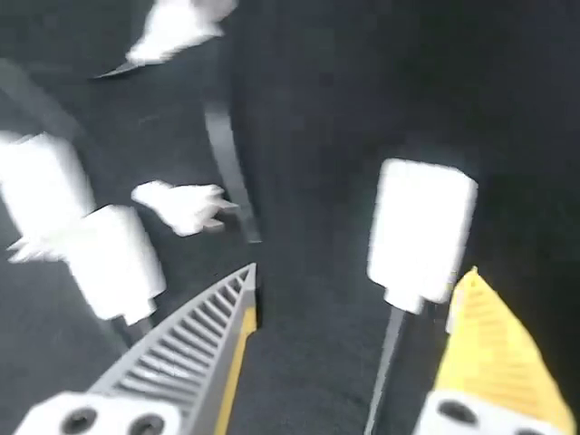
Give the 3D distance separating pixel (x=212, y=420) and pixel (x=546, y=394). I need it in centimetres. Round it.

6 centimetres

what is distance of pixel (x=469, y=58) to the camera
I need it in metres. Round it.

0.17 metres

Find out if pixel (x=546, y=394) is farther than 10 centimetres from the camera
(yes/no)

no

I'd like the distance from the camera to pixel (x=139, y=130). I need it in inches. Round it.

8 inches

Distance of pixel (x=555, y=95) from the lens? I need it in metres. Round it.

0.16 metres

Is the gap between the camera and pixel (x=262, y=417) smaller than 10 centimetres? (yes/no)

no

